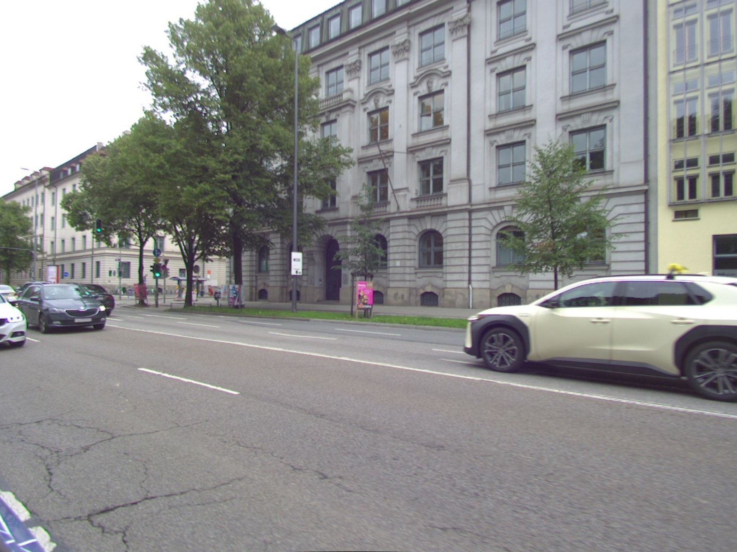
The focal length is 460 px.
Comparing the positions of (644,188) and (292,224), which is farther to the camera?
(292,224)

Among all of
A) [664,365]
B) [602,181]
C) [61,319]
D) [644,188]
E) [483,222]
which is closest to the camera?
[664,365]

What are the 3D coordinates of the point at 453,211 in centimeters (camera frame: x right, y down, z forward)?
(512, -373, 2771)

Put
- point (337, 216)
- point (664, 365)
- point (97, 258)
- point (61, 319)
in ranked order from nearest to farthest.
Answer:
point (664, 365), point (61, 319), point (337, 216), point (97, 258)

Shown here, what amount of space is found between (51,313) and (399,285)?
793 inches

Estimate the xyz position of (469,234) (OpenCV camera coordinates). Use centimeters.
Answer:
(596, -239, 2749)

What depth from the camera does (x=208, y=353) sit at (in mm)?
10339

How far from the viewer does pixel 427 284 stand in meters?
29.4

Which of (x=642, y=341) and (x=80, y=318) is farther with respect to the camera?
(x=80, y=318)

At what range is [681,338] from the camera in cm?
607

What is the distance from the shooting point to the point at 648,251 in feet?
71.6

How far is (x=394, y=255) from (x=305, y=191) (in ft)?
24.2

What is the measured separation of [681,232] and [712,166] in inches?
114

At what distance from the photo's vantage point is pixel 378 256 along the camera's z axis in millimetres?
21325

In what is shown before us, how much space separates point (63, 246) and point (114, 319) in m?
66.2

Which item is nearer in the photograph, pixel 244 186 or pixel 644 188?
pixel 644 188

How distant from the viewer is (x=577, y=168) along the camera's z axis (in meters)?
15.5

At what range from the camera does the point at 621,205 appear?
2250 cm

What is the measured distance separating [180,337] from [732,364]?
13.6 m

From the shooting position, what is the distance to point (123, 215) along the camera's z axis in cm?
2763

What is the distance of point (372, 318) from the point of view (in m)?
22.0

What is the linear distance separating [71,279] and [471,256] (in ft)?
226

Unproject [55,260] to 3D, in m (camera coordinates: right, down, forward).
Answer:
(-52.95, -2.59, 76.04)
